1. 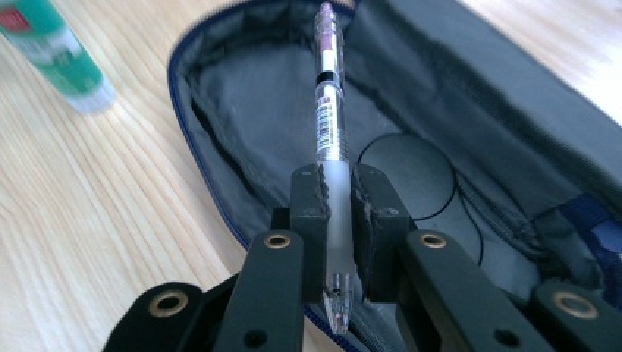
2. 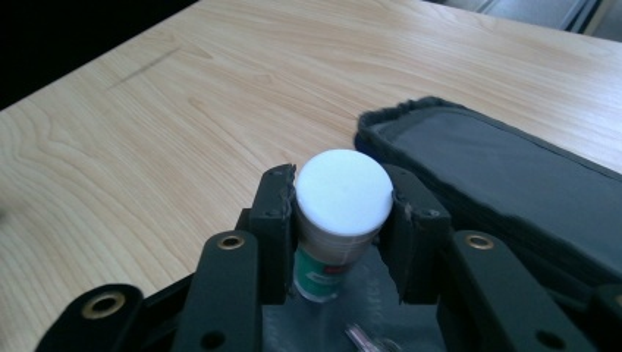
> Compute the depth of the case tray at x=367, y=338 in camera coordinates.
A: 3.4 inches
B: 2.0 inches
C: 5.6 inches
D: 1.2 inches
C
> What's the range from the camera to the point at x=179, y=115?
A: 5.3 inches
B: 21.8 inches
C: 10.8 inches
C
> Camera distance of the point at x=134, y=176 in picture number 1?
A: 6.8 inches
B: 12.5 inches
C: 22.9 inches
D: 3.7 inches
A
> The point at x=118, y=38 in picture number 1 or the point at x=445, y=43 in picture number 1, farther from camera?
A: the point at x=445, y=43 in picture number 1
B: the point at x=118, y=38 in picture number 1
B
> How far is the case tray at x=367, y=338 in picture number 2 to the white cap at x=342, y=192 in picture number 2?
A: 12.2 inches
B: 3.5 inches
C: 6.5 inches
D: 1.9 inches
B
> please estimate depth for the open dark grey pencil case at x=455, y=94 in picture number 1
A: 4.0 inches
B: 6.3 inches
B
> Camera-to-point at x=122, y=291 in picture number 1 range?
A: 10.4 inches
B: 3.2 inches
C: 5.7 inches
C
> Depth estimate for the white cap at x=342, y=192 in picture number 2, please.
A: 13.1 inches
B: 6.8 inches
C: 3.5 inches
C
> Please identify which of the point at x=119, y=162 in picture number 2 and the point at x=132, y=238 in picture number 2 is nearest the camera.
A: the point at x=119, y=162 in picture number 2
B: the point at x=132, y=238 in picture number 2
B
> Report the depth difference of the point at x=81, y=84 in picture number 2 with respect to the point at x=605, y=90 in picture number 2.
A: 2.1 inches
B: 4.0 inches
B
